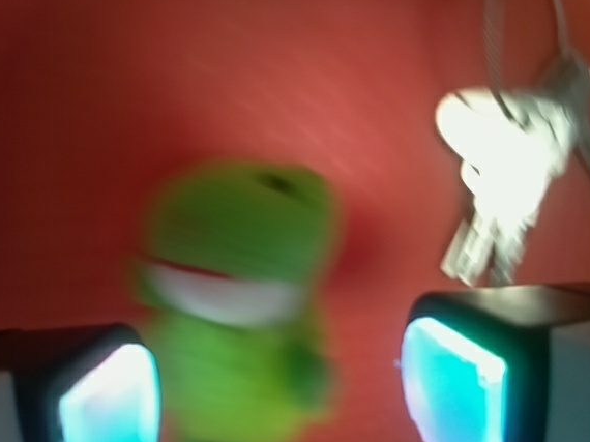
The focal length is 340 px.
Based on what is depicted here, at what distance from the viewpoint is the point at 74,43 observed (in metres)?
0.075

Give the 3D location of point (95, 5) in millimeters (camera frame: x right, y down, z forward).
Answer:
(-46, -50, 73)

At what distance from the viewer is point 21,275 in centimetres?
8.4

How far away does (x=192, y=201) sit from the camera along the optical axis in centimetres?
8.5

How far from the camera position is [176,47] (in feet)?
0.260

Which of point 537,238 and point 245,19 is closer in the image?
point 245,19

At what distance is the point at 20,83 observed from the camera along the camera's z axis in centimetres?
7.4

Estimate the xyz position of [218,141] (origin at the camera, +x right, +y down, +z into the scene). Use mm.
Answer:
(-19, -20, 87)

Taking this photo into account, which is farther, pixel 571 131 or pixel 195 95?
pixel 571 131

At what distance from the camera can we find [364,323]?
0.109m

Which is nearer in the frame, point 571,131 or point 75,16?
point 75,16

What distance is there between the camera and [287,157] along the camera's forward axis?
0.092 metres

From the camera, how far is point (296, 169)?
9.3 centimetres

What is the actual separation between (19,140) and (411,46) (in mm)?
104

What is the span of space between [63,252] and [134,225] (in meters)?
0.020

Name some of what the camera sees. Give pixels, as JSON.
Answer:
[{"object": "blurred green animal", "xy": [241, 292]}]

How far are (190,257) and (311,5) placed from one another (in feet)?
0.230

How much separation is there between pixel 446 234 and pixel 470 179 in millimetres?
18
